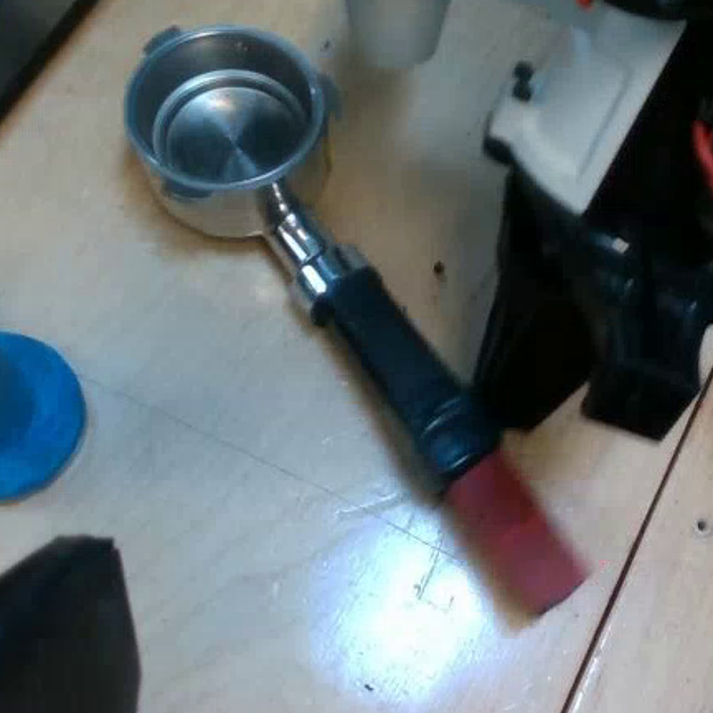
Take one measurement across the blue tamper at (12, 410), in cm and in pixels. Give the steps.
Real span ≈ 4.9 cm
Opposite edges: (12, 332), (12, 499)
Apparent span = 499 − 332 = 167 px
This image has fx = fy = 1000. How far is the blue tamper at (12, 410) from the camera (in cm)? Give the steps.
Distance = focal length × real span / apparent span = 1000 × 4.9 / 167 = 29.3 cm
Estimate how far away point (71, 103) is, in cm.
33.8
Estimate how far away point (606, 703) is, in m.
0.30
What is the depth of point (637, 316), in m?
0.21
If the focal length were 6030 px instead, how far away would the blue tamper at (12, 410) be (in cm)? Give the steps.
Distance = focal length × real span / apparent span = 6030 × 4.9 / 167 = 176.9 cm
